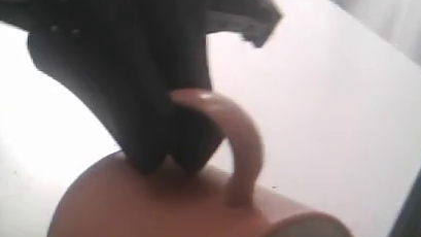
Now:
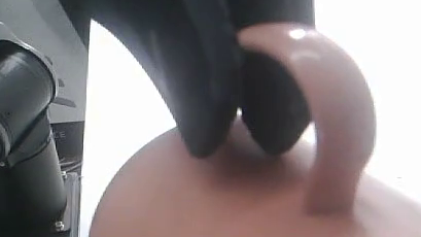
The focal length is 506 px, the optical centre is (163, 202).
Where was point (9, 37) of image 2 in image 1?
out of view
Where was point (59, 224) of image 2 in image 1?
out of view
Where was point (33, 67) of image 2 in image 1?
out of view
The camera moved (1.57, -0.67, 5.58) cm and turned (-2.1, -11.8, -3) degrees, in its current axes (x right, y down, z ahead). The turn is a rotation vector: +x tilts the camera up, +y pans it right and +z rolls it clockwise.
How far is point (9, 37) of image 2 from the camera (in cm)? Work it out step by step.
In image 1: out of view, so can't triangulate
Depth by eye ≈ 47.0 cm
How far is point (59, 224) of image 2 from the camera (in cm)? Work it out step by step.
In image 1: out of view, so can't triangulate
Depth by eye ≈ 51.2 cm
